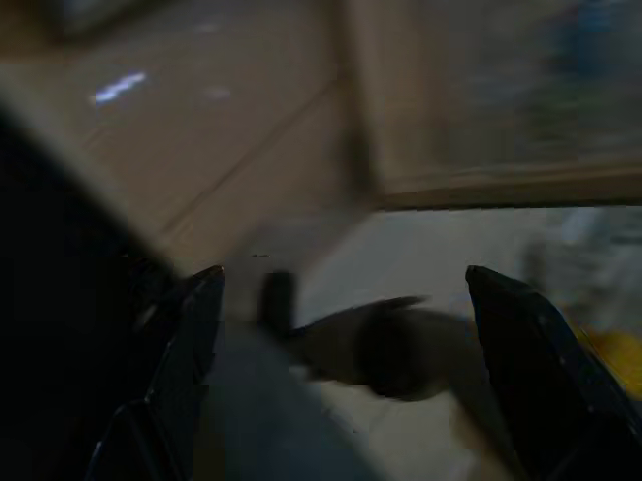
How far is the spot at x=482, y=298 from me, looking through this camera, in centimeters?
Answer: About 10 cm from the camera.
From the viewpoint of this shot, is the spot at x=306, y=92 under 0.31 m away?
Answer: nope
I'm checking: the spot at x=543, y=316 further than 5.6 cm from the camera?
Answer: yep
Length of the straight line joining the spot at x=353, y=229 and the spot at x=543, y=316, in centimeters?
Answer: ~74 cm
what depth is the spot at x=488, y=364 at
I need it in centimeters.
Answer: 10 cm or so.
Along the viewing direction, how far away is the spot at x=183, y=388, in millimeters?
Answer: The spot at x=183, y=388 sits about 77 mm away.
